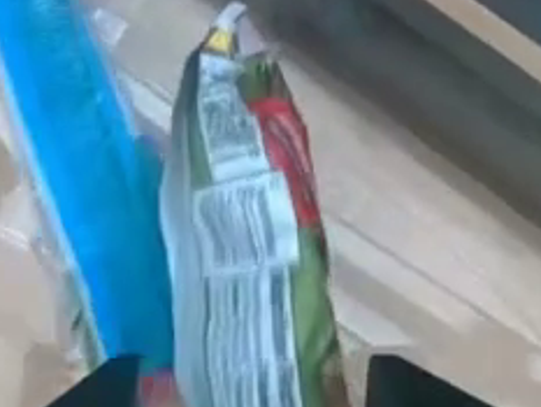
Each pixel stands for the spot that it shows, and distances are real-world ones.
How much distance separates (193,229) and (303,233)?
0.020m

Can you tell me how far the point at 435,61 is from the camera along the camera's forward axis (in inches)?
7.15

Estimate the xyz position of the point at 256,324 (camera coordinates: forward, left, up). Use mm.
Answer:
(134, 3, -22)

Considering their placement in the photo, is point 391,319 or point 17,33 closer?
point 17,33

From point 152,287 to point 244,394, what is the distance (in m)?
0.029

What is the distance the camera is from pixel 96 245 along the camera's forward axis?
14.3cm

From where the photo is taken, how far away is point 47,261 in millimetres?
175

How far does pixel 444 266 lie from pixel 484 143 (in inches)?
1.18

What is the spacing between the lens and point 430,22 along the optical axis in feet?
0.591

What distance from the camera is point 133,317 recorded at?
0.474 feet

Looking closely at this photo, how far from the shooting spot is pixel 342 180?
0.182m

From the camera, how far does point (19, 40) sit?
14.1 centimetres

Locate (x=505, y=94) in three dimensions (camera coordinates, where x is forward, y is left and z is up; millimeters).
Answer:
(182, -53, 24)

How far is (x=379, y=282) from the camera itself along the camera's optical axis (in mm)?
179

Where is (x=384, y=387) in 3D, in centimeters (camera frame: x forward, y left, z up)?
(10.2, -1.5, -2.5)

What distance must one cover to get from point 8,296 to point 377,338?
8.8 centimetres

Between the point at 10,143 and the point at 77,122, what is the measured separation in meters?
0.043

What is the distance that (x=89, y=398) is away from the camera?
0.083 meters
